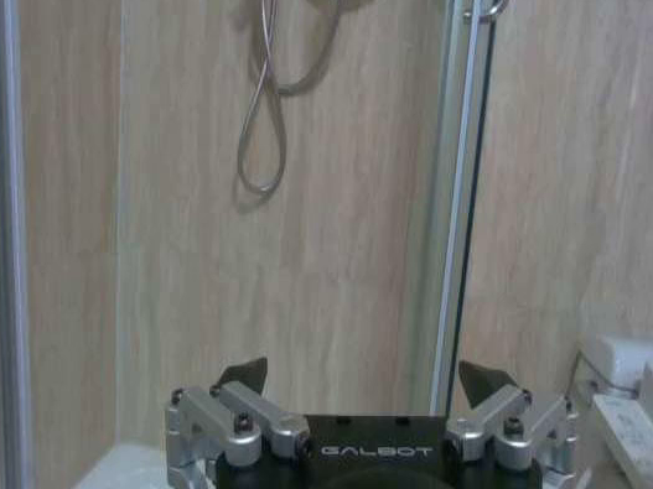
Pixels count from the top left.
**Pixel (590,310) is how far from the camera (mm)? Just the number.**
963

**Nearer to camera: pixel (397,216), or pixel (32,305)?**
pixel (32,305)

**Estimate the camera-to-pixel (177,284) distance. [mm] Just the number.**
1060

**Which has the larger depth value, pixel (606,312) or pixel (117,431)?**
pixel (117,431)

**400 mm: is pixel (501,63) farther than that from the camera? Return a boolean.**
true

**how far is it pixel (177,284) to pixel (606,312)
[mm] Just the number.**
1074

